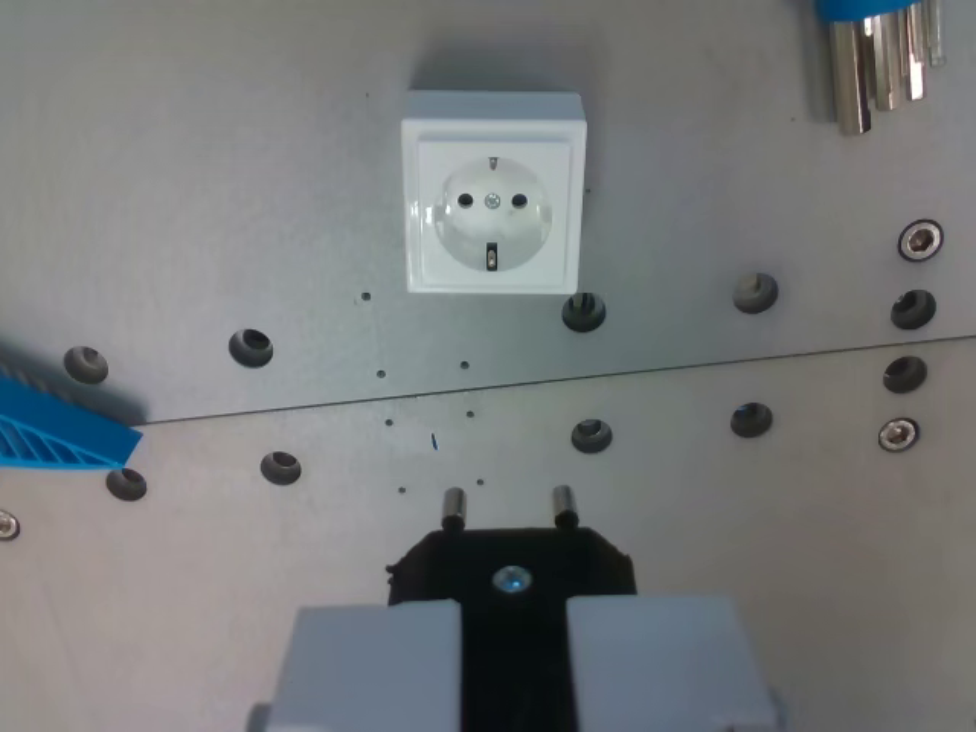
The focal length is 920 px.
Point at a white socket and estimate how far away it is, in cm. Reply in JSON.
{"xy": [493, 160], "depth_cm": 30.0}
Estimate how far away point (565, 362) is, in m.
0.392
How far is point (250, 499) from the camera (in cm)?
42.6
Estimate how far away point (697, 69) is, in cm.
33.5
